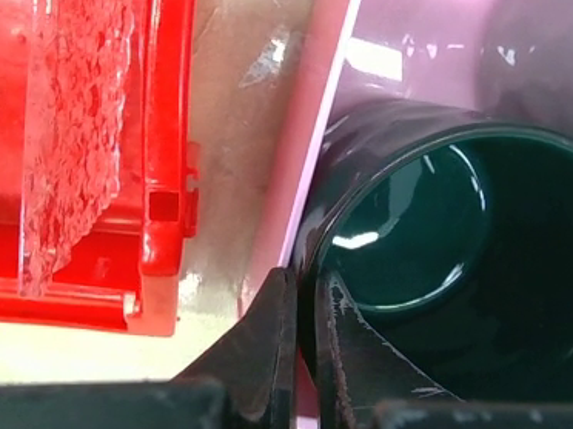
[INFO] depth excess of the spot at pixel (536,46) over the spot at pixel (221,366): 8.1 centimetres
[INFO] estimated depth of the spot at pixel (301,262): 13.4 centimetres
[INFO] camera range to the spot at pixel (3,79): 20.6 centimetres
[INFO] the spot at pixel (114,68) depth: 18.6 centimetres
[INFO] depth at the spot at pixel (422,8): 21.0 centimetres
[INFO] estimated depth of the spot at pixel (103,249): 20.7 centimetres
